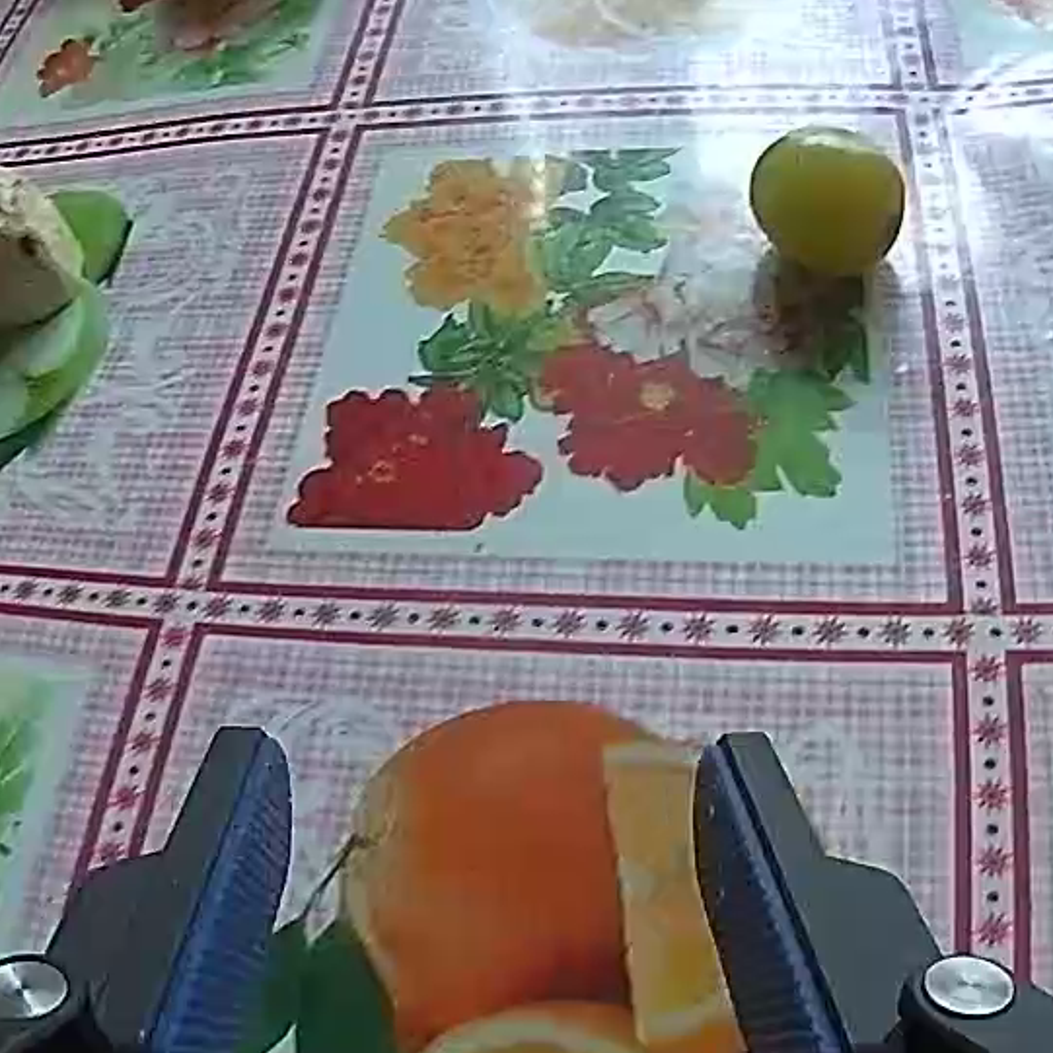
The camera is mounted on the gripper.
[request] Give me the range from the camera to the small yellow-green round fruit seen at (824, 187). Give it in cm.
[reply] 19.1 centimeters
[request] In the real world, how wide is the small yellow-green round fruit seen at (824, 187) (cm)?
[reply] 2.6 centimeters
